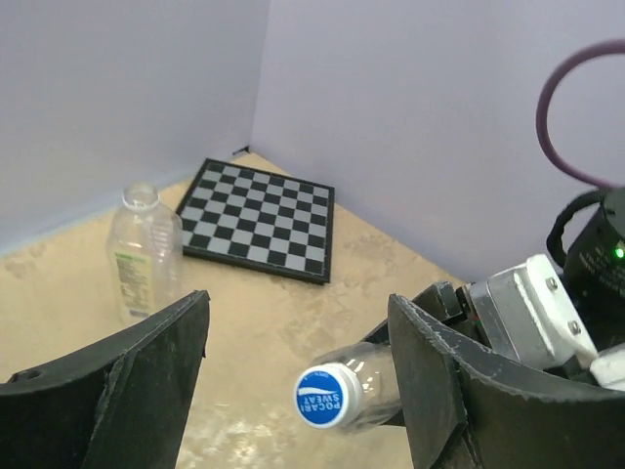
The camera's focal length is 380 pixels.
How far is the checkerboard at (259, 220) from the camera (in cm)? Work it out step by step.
Physical size ≈ 30.9 cm
Edge pixels: (181, 203), (331, 236)
Apparent size = √((331 - 181)² + (236 - 203)²) = 154 px
Distance = focal length × physical size / apparent size = 380 × 30.9 / 154 = 76.2 cm
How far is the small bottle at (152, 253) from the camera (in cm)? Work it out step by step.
Physical size ≈ 9.1 cm
Edge pixels: (107, 253), (182, 253)
Apparent size = 182 - 107 = 75 px
Distance = focal length × physical size / apparent size = 380 × 9.1 / 75 = 46.1 cm
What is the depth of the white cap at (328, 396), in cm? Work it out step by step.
Physical size ≈ 2.9 cm
Edge pixels: (323, 365), (333, 426)
Apparent size = √((333 - 323)² + (426 - 365)²) = 62 px
Distance = focal length × physical size / apparent size = 380 × 2.9 / 62 = 17.8 cm
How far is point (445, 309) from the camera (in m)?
0.213
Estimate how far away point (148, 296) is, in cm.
50.7
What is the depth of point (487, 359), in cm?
8.5
